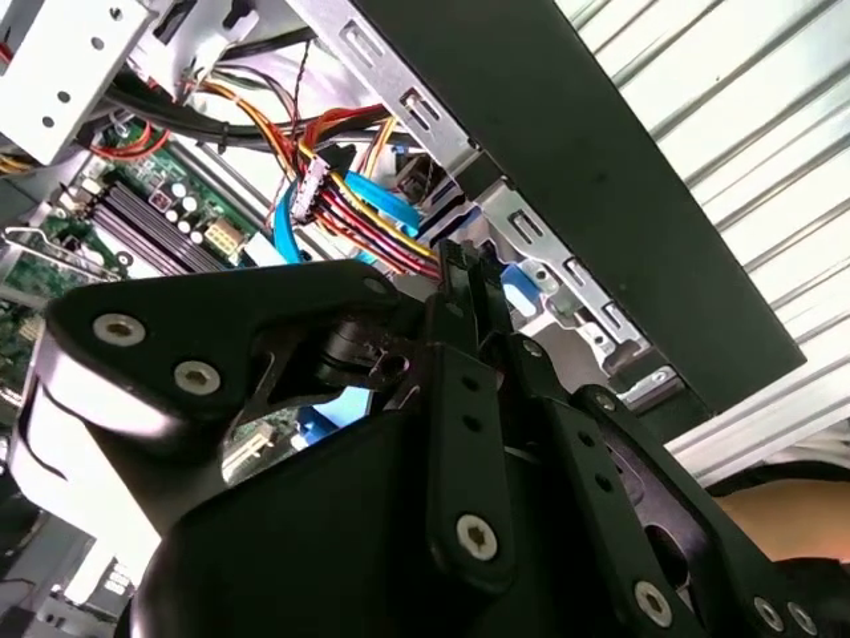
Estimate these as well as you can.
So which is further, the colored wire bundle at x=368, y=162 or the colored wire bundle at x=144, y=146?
The colored wire bundle at x=144, y=146

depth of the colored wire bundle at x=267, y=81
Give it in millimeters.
275 millimeters

